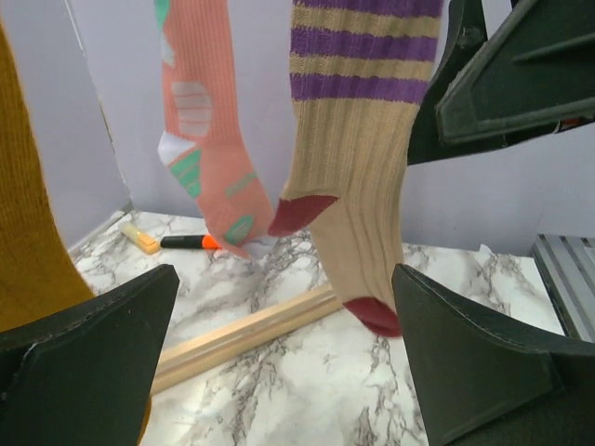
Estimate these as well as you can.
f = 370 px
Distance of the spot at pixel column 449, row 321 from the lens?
9.4 cm
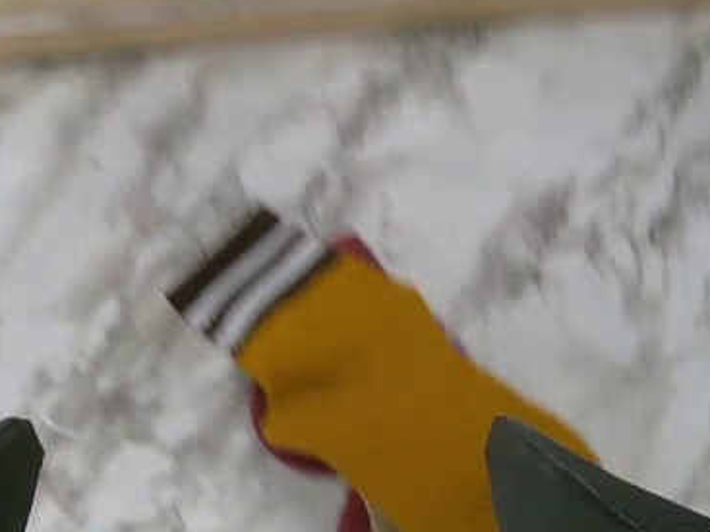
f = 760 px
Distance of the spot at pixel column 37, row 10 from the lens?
43.5 cm
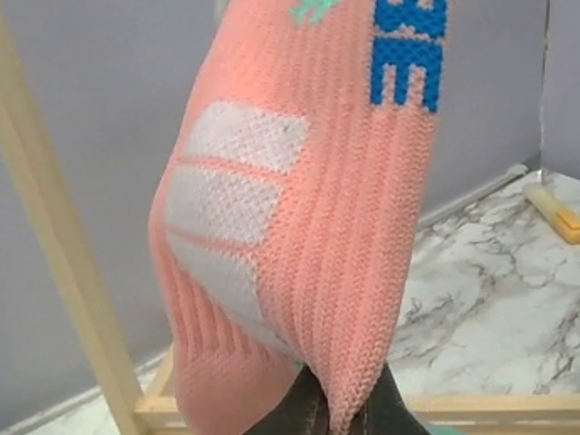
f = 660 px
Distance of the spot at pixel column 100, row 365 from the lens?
41.8 cm
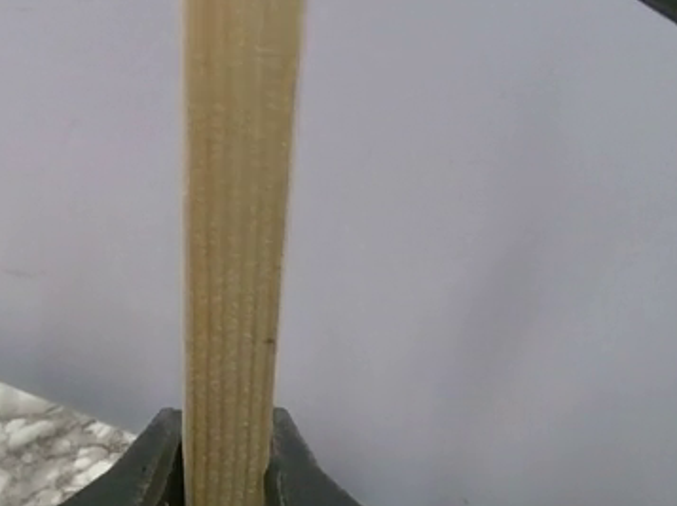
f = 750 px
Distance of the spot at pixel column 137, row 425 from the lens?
56.2 cm
